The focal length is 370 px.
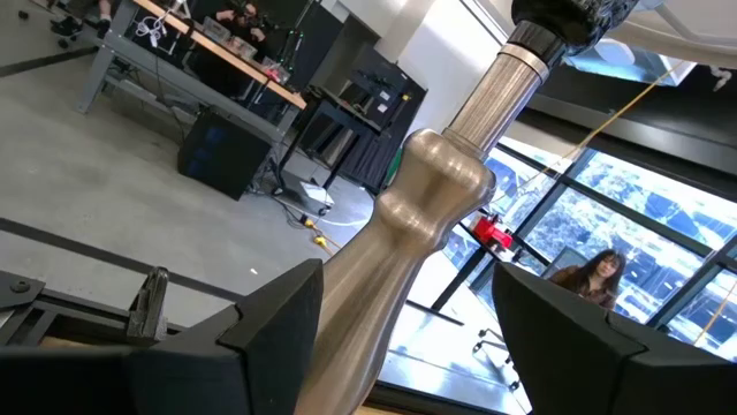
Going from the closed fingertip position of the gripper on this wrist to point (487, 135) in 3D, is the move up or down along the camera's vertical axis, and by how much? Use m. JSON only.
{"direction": "up", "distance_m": 0.047}

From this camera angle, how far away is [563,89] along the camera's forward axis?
3.858 meters

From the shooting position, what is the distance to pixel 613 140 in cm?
363.7

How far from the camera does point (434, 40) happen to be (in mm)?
4369

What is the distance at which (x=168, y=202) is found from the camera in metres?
2.092

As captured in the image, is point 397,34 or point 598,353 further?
point 397,34

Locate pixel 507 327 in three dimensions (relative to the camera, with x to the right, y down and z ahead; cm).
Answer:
(3.5, 3.0, 9.5)

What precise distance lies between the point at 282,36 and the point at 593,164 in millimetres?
3220

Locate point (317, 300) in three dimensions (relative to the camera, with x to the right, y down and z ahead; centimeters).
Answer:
(-1.4, 2.3, 9.8)

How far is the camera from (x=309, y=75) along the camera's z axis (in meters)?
3.005

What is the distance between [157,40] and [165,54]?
0.299ft

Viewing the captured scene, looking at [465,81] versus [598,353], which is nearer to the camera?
[598,353]

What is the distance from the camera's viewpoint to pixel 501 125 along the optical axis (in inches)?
5.44

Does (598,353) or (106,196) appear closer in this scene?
(598,353)

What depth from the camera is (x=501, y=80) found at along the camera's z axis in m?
0.135

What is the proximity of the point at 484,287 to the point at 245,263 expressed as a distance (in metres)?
2.377

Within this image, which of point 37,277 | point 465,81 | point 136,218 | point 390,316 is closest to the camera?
point 390,316

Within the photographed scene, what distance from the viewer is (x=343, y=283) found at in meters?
0.145

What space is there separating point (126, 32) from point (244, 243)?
1.475 metres

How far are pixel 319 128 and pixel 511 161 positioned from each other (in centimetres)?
228.3

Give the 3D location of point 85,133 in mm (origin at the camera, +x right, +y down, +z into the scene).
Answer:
(-1676, -457, 2160)

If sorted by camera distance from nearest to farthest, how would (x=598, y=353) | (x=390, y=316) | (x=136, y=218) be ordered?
(x=598, y=353)
(x=390, y=316)
(x=136, y=218)

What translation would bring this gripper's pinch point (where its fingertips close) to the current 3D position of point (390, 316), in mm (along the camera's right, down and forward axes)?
(-2, 23, 39)

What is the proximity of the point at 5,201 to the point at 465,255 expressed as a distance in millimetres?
3119

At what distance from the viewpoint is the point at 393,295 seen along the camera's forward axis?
0.479 feet

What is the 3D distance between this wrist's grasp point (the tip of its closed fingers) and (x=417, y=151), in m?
0.049

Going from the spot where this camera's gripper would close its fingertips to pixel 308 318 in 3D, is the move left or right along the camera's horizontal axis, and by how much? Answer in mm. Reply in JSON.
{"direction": "left", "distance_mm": 25}
